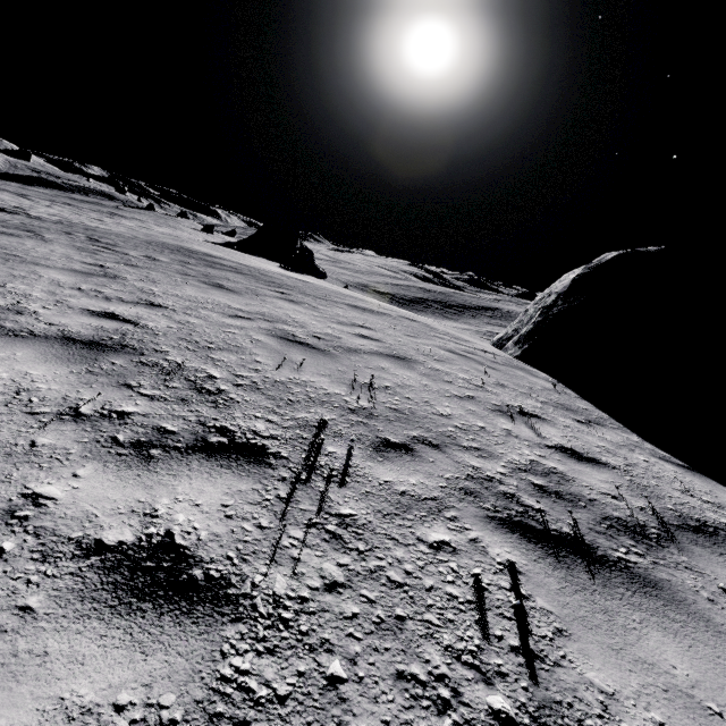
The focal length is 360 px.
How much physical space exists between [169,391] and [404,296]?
67567 millimetres

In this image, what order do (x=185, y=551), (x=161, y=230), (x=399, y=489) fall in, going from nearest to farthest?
(x=185, y=551)
(x=399, y=489)
(x=161, y=230)

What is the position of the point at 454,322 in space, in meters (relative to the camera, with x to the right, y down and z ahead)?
(14.52, -6.40, 57.72)

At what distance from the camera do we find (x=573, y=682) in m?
1.52

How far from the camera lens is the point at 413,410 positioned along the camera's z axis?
13.5 ft

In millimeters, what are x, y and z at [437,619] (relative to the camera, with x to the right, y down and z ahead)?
(334, 1156, 1633)

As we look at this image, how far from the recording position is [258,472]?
2334mm

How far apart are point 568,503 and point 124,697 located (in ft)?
10.2

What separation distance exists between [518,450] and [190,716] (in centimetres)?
343

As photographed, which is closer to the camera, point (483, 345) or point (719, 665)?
point (719, 665)

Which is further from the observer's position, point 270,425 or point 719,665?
point 270,425

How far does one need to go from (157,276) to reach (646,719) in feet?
30.6

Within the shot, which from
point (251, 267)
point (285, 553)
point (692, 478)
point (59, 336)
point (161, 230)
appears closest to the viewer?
point (285, 553)

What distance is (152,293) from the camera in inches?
250

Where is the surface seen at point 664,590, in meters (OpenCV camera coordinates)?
(1.87, 1.42, 2.26)

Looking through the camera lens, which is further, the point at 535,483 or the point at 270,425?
the point at 535,483

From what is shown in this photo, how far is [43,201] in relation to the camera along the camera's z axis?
2866 centimetres

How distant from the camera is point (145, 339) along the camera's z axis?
4.06 metres

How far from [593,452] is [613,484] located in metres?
0.78

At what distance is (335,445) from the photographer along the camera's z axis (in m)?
2.95

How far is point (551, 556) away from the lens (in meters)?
2.29

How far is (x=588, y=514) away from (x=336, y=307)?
7968 mm

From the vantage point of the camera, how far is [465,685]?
1388 millimetres
